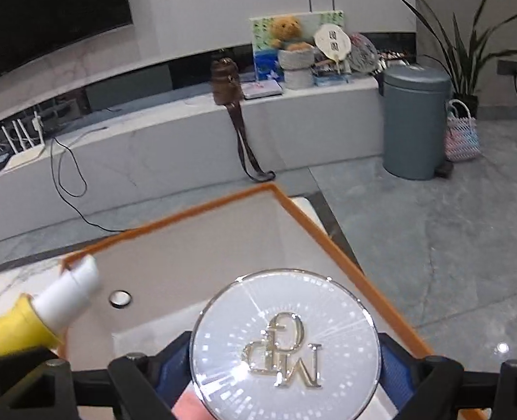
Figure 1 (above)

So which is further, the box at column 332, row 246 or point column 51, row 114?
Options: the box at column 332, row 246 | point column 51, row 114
point column 51, row 114
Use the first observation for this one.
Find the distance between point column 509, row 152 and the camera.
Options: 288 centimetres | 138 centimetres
138 centimetres
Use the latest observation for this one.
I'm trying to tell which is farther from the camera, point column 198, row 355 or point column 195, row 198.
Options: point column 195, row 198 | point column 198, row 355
point column 195, row 198
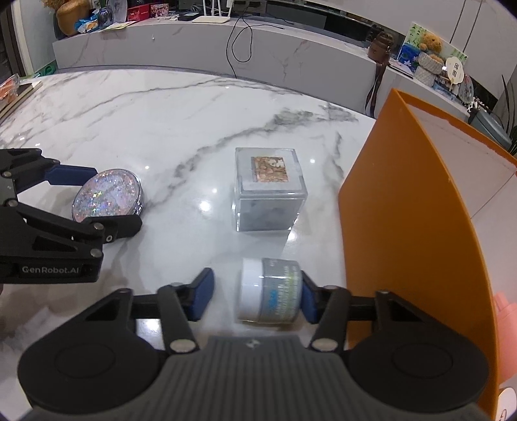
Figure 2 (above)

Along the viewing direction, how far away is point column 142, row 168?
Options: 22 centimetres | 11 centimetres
22 centimetres
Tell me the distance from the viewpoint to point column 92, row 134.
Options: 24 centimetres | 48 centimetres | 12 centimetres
24 centimetres
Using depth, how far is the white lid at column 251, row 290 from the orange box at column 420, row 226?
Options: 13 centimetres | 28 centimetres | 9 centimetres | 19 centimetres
9 centimetres
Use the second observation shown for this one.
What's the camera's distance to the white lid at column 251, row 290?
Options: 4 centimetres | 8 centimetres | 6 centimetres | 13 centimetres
13 centimetres
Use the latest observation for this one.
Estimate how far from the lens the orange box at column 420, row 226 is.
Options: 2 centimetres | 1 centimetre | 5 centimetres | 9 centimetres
9 centimetres
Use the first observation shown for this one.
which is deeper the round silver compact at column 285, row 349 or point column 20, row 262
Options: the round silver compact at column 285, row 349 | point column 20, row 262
point column 20, row 262
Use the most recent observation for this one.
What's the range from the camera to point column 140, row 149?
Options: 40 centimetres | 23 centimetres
23 centimetres
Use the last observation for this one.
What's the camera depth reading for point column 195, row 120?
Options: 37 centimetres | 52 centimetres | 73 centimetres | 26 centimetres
26 centimetres
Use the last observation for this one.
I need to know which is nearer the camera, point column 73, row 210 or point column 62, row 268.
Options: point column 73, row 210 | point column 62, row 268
point column 62, row 268
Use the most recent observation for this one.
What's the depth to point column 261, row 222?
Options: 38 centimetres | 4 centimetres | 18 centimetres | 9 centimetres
18 centimetres
